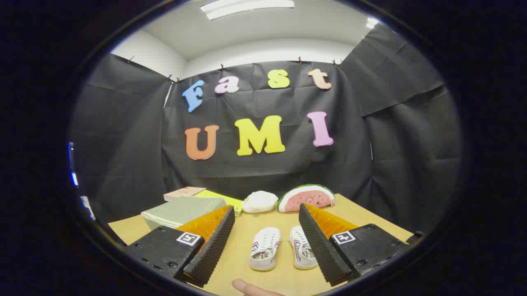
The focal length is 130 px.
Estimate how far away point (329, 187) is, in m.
0.858
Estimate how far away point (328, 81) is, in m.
0.911
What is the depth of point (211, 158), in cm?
93.3
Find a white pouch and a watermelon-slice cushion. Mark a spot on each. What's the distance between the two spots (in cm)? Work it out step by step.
White pouch: at (259, 202), depth ~ 59.6 cm
Watermelon-slice cushion: at (306, 197), depth ~ 56.5 cm
Difference in the image plane ~ 22.4 cm
Depth difference = 59.6 - 56.5 = 3.1 cm
Total distance = sqrt(difference in the image plane**2 + depth difference**2) = sqrt(22.4**2 + 3.1**2) = 22.6 cm
